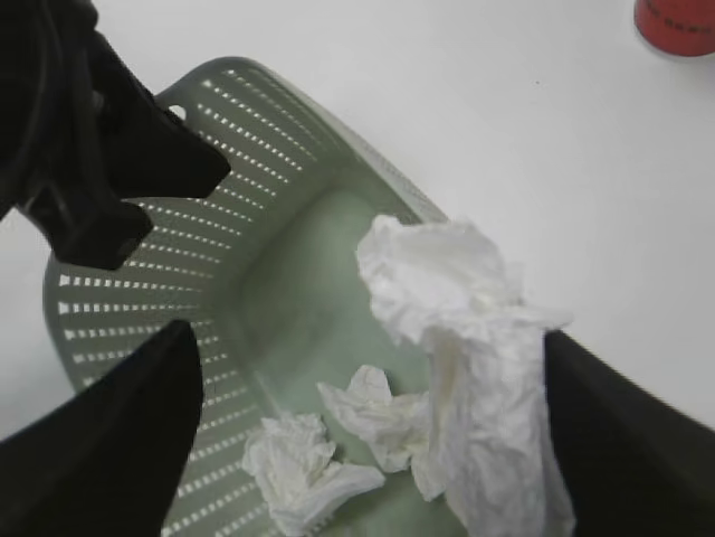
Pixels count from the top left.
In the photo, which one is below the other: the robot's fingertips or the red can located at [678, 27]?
the robot's fingertips

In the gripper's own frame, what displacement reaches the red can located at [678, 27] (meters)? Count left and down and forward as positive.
[-0.158, -0.060, 0.179]

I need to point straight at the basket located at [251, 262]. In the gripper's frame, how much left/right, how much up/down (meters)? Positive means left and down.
[0.059, 0.072]

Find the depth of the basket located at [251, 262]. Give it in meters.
0.332

